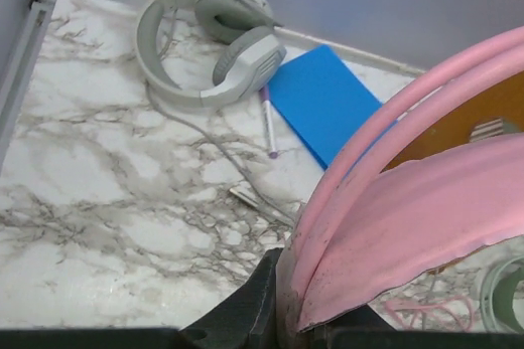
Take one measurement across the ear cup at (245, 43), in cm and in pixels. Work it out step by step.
Real size ≈ 9.8 cm
Edge pixels: (213, 75), (263, 26)
Size in pixels = sqrt((263 - 213)^2 + (75 - 26)^2) = 70 px
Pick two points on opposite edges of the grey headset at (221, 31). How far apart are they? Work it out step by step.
Real size ≈ 20.0 cm
Edge pixels: (143, 71), (268, 8)
Size in pixels = sqrt((268 - 143)^2 + (71 - 8)^2) = 140 px
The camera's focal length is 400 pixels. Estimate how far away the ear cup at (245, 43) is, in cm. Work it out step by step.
Depth = focal length * real size / size in pixels = 400 * 9.8 / 70 = 56.0 cm
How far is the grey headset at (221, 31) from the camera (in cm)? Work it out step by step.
Depth = focal length * real size / size in pixels = 400 * 20.0 / 140 = 57.1 cm
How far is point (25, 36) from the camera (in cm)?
55.5
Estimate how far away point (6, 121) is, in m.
0.505
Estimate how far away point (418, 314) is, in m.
0.600
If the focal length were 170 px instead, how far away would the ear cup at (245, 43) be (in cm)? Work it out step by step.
Depth = focal length * real size / size in pixels = 170 * 9.8 / 70 = 23.8 cm
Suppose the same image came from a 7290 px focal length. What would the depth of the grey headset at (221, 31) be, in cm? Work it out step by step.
Depth = focal length * real size / size in pixels = 7290 * 20.0 / 140 = 1041.4 cm
